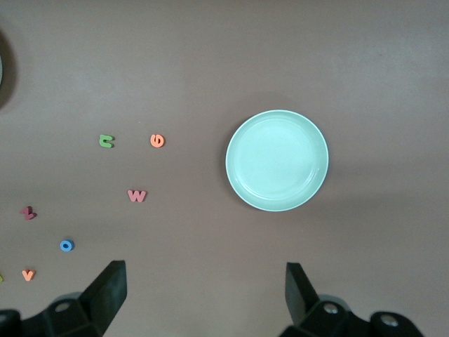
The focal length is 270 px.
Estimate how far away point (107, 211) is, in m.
0.566
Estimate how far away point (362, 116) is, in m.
0.529
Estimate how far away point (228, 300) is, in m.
0.604
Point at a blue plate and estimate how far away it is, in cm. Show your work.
Location: (276, 154)
Opposite edges: (226, 160), (327, 160)
Size in pixels = 327 - 226 = 101 px
Physical size ~ 19.5 cm
Depth = focal length * physical size / size in pixels = 270 * 19.5 / 101 = 52.1 cm
